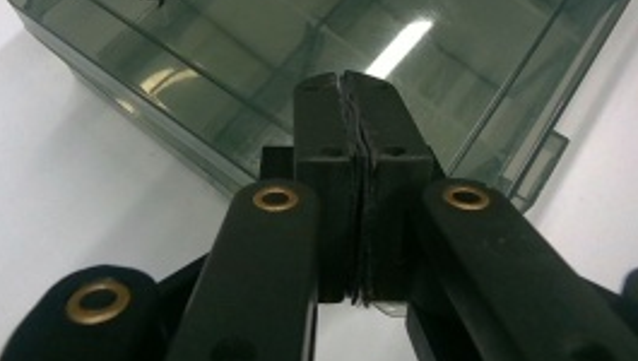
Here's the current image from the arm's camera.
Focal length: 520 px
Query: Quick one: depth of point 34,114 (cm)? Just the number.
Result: 16.9
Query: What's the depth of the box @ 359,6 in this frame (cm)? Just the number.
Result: 19.6
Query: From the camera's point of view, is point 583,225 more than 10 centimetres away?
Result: Yes
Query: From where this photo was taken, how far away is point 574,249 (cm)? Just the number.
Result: 18.5
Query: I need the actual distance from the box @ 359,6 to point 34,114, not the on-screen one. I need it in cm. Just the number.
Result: 12.2
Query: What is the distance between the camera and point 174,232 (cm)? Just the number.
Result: 16.6
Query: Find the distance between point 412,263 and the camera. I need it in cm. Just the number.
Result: 8.6
